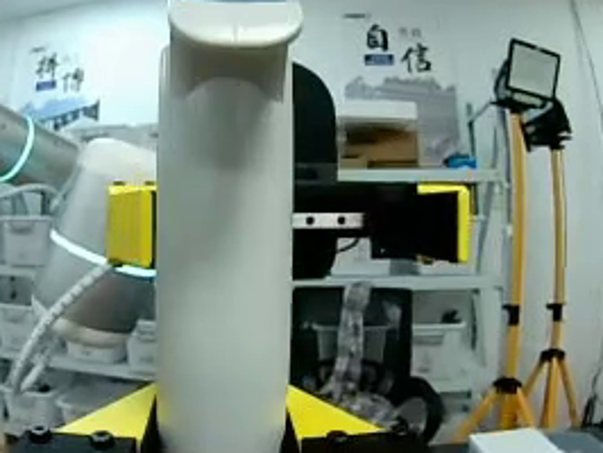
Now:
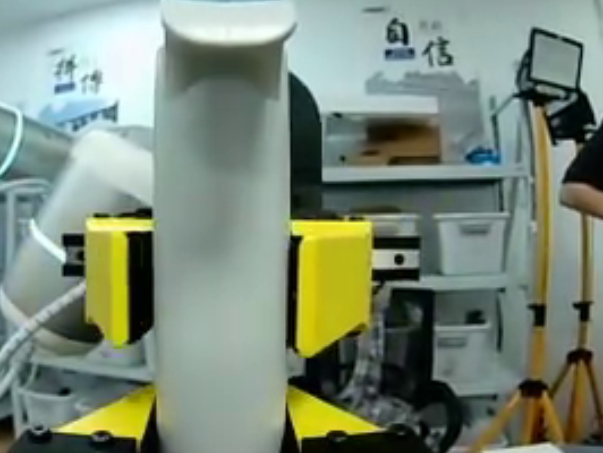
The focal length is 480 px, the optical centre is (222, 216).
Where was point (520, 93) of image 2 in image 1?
[497, 101]
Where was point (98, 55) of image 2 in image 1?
[80, 54]
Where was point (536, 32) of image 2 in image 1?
[514, 43]
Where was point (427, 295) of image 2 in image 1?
[405, 294]
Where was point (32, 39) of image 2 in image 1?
[15, 36]
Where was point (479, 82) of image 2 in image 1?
[456, 89]
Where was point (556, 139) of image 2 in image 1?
[531, 145]
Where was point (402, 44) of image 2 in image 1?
[381, 50]
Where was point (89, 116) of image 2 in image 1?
[70, 114]
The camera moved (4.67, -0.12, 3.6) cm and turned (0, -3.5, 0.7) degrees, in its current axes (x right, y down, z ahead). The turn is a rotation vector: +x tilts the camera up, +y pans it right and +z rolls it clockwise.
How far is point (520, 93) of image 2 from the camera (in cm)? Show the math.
In image 1: (497, 101)
Lens distortion: too large to triangulate
Estimated depth ≈ 145.0 cm
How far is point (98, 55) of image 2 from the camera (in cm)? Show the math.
In image 1: (80, 54)
Lens distortion: too large to triangulate
Estimated depth ≈ 276.7 cm
